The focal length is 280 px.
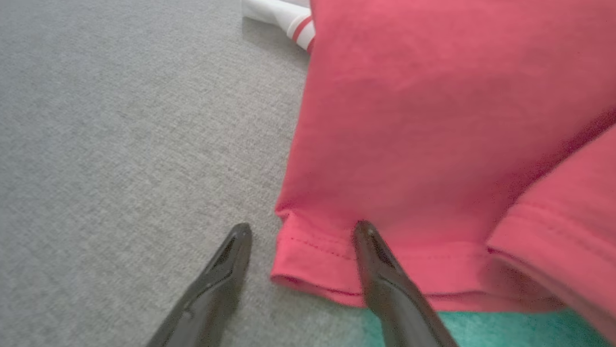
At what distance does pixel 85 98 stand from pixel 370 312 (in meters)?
0.170

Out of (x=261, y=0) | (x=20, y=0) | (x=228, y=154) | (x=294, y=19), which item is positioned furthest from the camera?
(x=20, y=0)

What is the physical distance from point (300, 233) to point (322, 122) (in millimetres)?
37

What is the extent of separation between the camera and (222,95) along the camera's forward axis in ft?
0.497

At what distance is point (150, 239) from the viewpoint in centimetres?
9.6

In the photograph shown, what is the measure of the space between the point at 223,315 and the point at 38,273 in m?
0.069

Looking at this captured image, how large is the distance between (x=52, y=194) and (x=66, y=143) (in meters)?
0.029

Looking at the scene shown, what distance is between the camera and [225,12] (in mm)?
232

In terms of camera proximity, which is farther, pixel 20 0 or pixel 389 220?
pixel 20 0

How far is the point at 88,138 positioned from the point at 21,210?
0.040 m

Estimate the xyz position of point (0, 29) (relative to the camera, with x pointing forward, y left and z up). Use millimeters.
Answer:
(199, 224, 107)

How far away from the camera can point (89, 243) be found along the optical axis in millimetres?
94

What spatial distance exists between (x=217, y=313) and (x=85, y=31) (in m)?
0.224

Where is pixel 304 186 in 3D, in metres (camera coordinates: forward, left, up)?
(0.097, 0.001, -0.004)

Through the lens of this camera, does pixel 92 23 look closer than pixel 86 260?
No

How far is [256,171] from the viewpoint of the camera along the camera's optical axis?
118mm

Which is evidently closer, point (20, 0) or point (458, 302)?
point (458, 302)

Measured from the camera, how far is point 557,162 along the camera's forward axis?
93 millimetres

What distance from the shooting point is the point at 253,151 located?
0.412 feet

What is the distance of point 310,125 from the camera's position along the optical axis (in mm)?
91

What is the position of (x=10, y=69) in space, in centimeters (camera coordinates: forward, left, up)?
(16.3, 17.7, 6.3)

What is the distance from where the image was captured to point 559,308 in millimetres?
86

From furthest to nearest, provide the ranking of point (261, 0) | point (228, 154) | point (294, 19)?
point (261, 0) > point (294, 19) > point (228, 154)
